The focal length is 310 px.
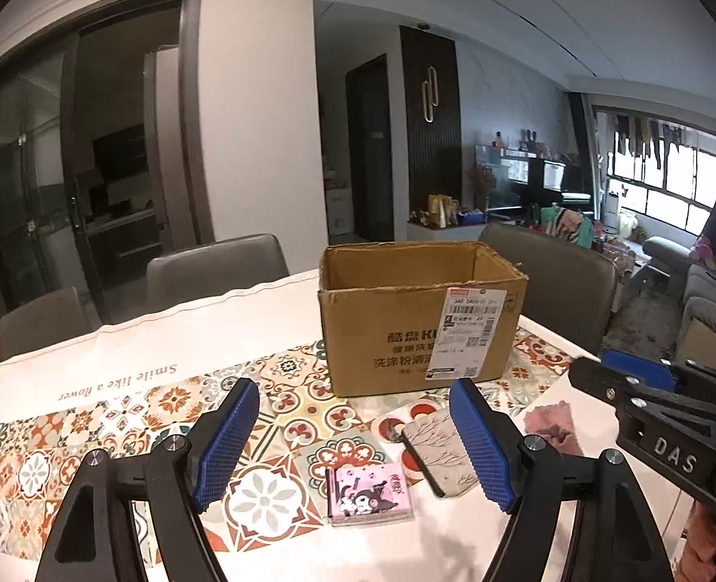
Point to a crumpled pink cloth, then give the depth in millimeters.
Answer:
(553,426), 238 millimeters

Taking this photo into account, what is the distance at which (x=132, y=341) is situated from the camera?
19.63 inches

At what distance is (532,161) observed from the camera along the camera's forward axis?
313.6 centimetres

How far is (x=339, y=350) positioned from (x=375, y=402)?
0.090 m

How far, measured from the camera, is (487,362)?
35.7 cm

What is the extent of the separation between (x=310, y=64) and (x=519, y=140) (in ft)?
9.654

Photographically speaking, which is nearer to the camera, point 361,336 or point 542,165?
point 361,336

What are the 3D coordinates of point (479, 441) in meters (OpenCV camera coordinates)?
(0.040, 0.049, 0.085)

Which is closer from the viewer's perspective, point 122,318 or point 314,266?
point 314,266

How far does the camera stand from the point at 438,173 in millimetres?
2716

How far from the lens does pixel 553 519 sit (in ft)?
0.150

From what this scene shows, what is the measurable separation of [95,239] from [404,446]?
144.46 inches

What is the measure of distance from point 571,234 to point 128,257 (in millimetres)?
3824

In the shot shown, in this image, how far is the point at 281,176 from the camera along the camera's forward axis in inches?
55.46

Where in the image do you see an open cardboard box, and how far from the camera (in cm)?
(421, 312), 31.3 cm

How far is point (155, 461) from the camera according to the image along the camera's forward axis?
61 mm

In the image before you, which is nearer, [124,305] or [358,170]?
[124,305]

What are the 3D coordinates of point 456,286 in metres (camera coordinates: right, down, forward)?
(0.101, -0.005, 0.303)

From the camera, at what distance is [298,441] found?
1.006ft

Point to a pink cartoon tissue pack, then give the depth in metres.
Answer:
(369, 493), 0.220 metres

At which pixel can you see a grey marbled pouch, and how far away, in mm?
(439, 449), 276 mm
